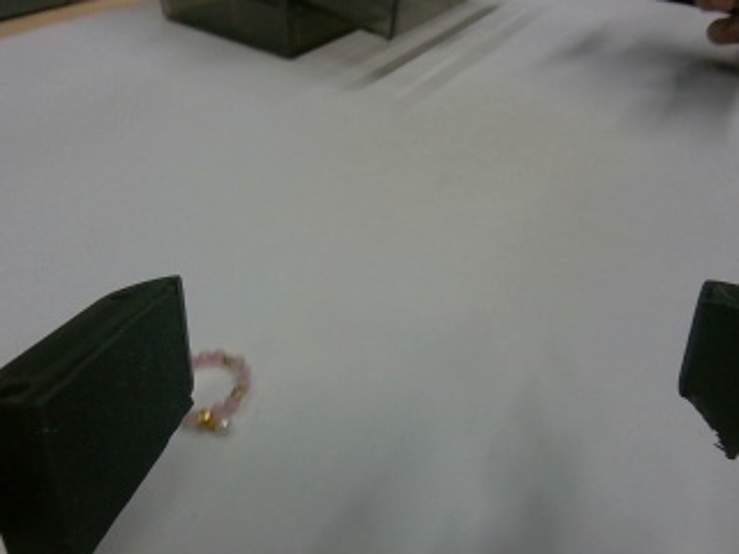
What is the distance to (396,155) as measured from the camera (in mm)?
264

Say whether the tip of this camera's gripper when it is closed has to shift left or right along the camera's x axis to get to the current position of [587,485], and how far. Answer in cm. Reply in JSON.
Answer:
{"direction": "right", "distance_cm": 4.8}

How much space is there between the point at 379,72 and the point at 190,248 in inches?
8.06

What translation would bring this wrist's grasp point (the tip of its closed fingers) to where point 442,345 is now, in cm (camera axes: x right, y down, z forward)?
(1.1, 1.7, 6.2)

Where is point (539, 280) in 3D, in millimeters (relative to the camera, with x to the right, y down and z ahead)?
(69, 1, 200)

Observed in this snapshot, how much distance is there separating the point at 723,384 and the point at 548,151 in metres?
0.222

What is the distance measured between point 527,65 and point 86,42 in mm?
317

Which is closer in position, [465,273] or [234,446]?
[234,446]

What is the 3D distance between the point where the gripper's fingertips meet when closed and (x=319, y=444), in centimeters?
6.1

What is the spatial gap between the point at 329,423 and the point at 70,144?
20.9 centimetres

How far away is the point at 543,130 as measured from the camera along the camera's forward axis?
0.292 m

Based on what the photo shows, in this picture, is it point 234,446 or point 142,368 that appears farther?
point 234,446

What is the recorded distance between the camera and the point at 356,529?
12.9 centimetres

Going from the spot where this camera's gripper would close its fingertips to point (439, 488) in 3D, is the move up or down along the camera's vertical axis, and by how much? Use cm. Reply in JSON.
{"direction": "down", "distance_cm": 5.2}

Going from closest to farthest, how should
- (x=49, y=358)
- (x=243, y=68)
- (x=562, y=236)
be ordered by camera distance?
(x=49, y=358), (x=562, y=236), (x=243, y=68)

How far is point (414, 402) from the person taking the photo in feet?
0.516

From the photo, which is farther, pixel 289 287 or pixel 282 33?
pixel 282 33

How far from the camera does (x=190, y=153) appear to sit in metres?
0.257

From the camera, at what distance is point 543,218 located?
23.0 centimetres

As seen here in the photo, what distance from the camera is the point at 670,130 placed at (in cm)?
30.2

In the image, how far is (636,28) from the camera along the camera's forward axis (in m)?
0.438

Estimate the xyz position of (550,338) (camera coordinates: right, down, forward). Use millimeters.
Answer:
(66, 22, 178)

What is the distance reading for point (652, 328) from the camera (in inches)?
7.22

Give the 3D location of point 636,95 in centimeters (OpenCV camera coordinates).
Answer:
(18.4, -12.5, 33.7)

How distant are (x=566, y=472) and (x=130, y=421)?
121 millimetres

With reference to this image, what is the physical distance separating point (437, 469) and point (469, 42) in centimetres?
35.3

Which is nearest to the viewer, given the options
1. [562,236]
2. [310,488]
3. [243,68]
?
[310,488]
